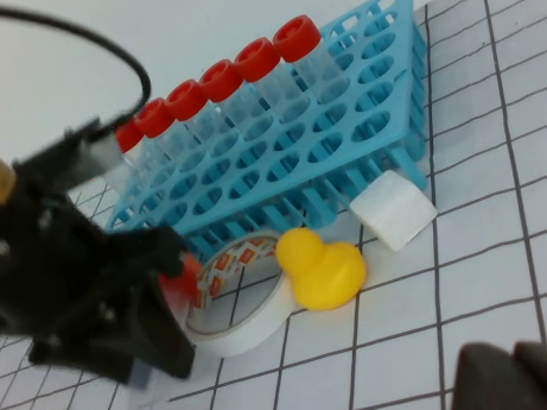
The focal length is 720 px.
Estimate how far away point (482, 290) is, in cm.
34.6
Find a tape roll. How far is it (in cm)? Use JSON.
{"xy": [239, 289], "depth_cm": 46.1}
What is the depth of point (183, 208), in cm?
49.7
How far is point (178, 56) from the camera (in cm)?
65.6
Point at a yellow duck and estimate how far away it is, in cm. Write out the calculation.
Position in the image: (316, 264)
Opposite edges: (306, 228), (342, 305)
Size in the image = √((342 − 306)² + (305 − 228)²) = 85 px
Physical size ≈ 4.7 cm
Depth = focal length × physical size / size in the image = 720 × 4.7 / 85 = 39.8 cm
